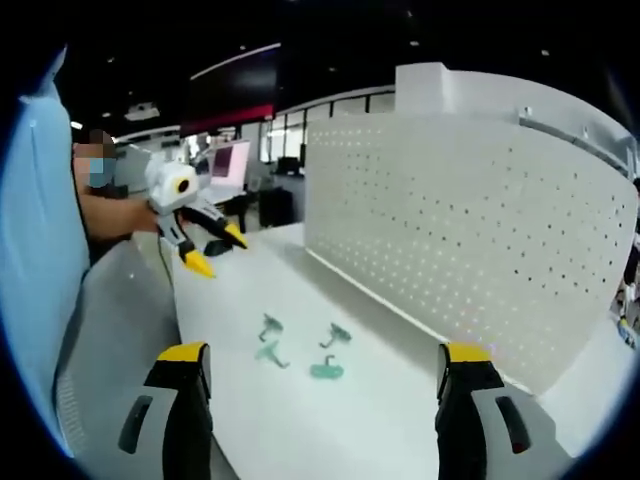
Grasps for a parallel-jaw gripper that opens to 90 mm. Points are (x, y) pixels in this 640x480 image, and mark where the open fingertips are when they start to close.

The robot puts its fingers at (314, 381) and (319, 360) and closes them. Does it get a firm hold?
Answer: Yes

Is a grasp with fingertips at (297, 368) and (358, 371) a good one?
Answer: Yes

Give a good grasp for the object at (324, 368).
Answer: [[327, 382], [328, 362]]

